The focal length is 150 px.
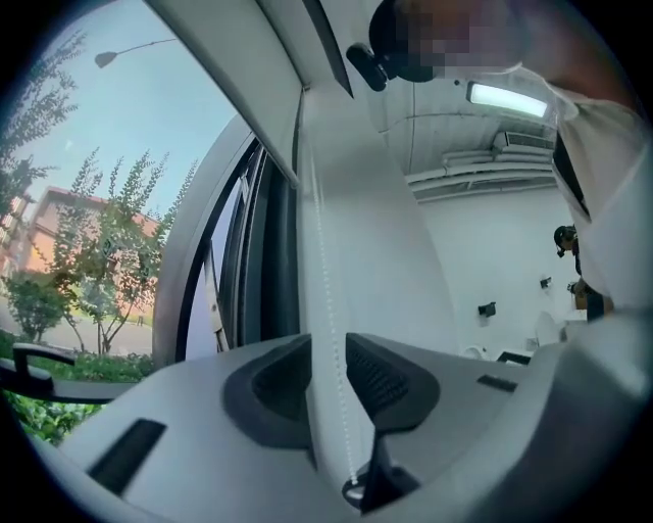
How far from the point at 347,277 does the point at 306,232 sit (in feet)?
0.40

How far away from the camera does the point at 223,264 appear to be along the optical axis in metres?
0.27

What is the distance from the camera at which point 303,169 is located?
0.36 metres

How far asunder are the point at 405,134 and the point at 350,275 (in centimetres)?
183.3

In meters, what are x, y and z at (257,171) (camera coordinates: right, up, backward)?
(-0.147, 0.186, -0.280)

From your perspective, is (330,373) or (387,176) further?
(387,176)

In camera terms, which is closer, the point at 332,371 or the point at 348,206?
the point at 332,371

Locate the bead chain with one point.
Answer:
(329, 297)

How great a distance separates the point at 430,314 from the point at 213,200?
0.47 m

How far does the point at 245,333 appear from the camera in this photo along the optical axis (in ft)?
0.56

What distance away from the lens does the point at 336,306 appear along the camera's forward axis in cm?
23.0

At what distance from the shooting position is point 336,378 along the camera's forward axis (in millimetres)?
195

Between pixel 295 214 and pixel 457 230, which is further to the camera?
pixel 457 230

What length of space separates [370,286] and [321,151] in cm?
37.0

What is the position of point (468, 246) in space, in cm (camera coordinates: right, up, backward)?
(167.5, 15.4, -143.9)

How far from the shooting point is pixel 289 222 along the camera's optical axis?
0.28m

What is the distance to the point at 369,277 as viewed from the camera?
226 millimetres

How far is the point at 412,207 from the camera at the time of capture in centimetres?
23.3
